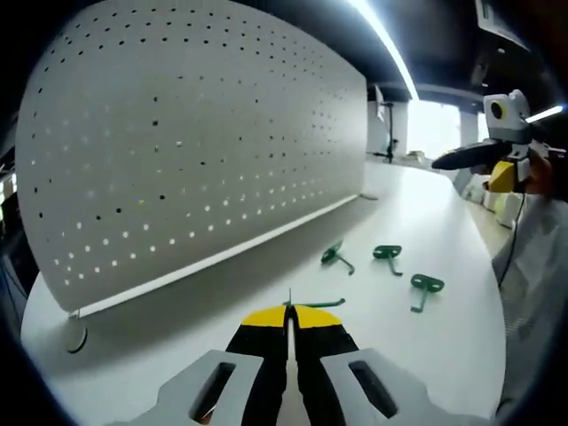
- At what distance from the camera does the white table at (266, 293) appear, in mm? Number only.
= 188
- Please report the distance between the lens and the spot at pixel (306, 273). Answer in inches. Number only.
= 8.6
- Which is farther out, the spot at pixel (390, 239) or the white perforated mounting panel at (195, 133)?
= spot at pixel (390, 239)
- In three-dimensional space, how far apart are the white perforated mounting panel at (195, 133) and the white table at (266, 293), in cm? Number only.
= 18.8
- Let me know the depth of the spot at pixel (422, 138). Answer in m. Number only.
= 3.613
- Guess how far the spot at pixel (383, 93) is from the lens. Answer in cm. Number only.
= 380.3
